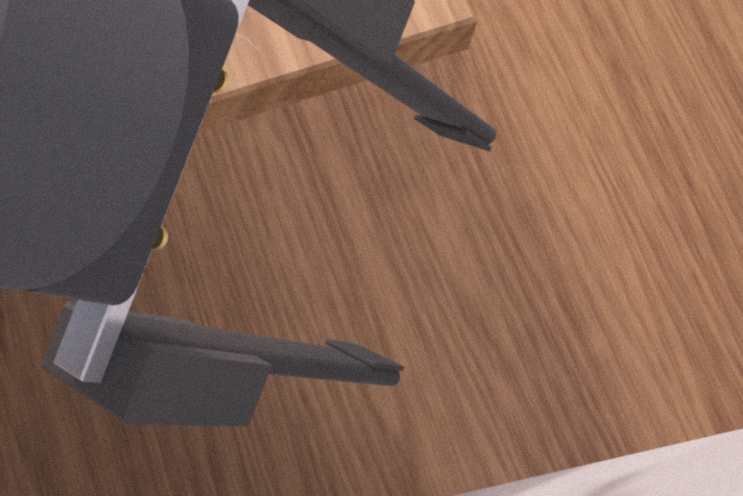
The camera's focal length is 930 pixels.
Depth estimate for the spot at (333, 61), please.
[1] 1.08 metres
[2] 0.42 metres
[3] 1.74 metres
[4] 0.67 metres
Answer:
2
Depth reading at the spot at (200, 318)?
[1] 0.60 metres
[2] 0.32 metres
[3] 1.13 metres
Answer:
3
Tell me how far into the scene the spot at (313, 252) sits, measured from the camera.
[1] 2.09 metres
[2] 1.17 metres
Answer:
2
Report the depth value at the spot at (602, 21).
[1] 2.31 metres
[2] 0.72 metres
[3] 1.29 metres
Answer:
3
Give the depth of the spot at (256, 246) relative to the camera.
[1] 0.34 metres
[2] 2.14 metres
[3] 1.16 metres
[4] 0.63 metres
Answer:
3
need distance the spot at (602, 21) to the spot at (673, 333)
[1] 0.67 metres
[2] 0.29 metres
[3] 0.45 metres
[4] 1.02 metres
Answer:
3
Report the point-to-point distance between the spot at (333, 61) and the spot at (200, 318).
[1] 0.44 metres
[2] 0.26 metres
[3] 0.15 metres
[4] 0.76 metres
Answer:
4
